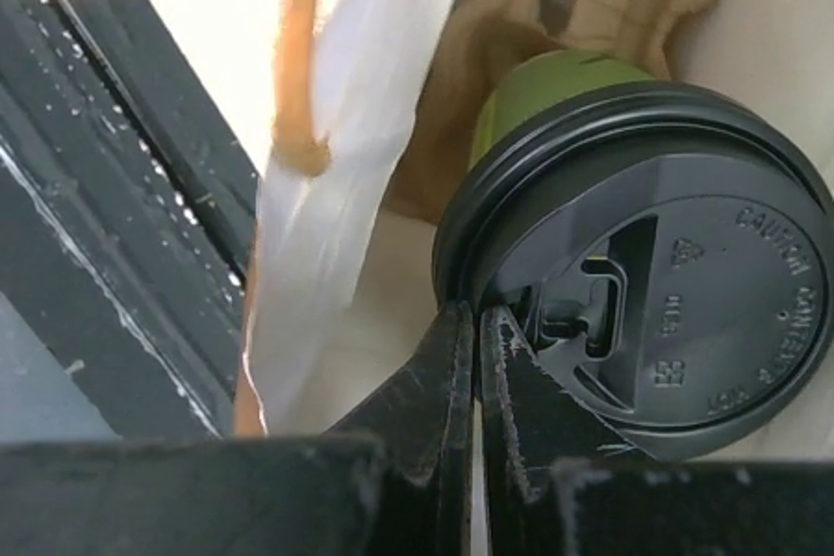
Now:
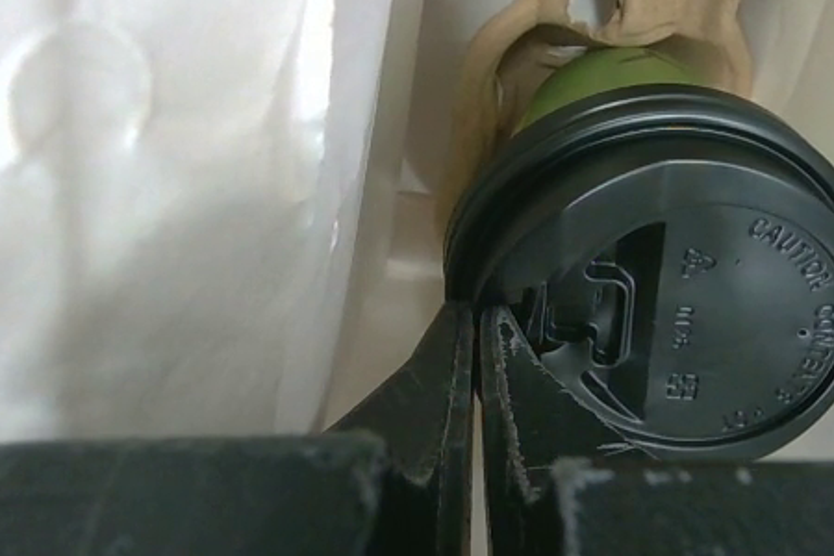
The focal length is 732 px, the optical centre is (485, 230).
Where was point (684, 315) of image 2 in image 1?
moved
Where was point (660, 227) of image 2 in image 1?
moved
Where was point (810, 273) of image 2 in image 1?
moved
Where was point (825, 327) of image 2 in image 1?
moved
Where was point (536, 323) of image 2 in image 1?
moved
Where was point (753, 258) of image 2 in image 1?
moved
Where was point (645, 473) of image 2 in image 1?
on the gripper
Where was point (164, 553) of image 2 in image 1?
on the gripper
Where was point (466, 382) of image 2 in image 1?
on the gripper
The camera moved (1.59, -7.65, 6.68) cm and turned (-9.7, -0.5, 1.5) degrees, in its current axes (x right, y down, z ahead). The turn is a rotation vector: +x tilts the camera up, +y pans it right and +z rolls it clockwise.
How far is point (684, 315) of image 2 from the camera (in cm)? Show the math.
Match in image 1: it moved, so can't triangulate
Estimated depth ≈ 14.9 cm
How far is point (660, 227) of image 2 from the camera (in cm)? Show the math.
Match in image 1: it moved, so can't triangulate
Estimated depth ≈ 14.1 cm
